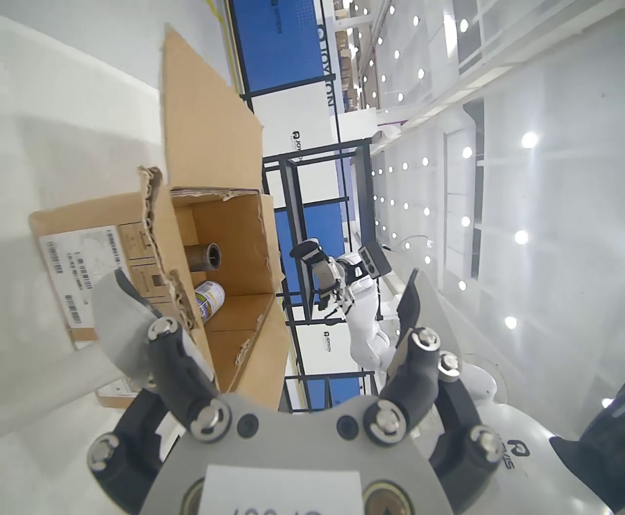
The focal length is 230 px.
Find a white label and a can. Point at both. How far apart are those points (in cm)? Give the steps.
White label: at (233, 490), depth ≈ 4.5 cm
Can: at (209, 294), depth ≈ 42.2 cm
Offset across the image ≈ 14.9 cm
Depth offset = 42.2 - 4.5 = 37.7 cm
Straight-line distance = √(offset across the image² + depth offset²) = √(14.9² + 37.7²) = 40.5 cm
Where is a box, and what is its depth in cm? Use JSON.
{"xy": [216, 149], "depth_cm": 25.4}
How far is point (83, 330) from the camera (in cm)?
23.8
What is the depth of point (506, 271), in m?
3.915
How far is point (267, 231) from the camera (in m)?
0.511
